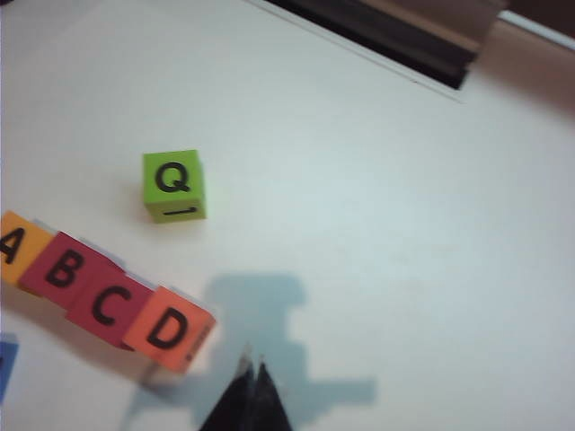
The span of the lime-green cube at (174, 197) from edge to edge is 5.3 cm.
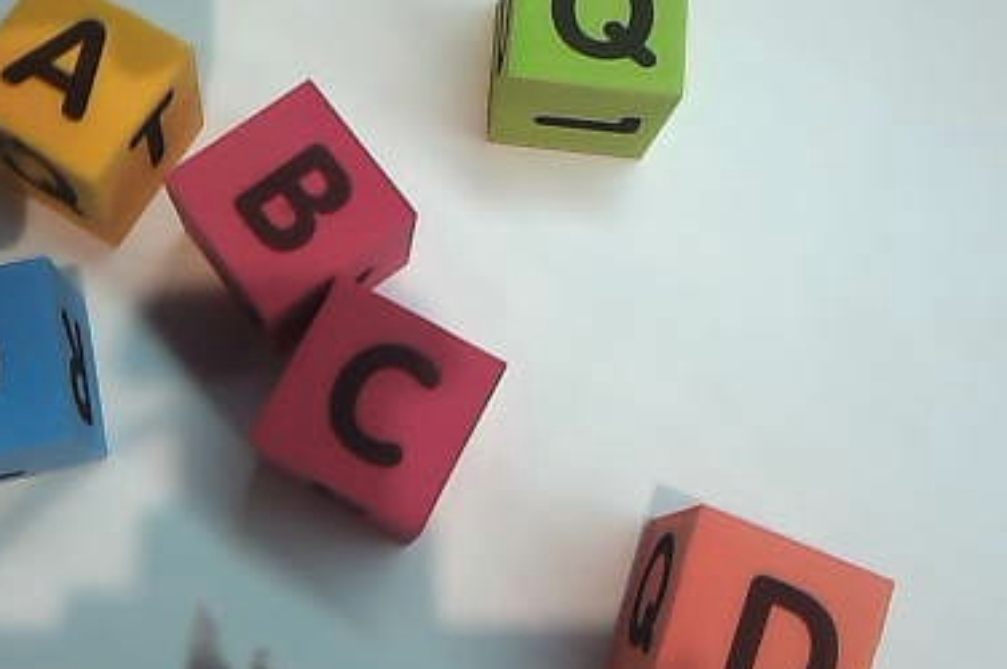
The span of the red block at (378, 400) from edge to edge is 5.0 cm.
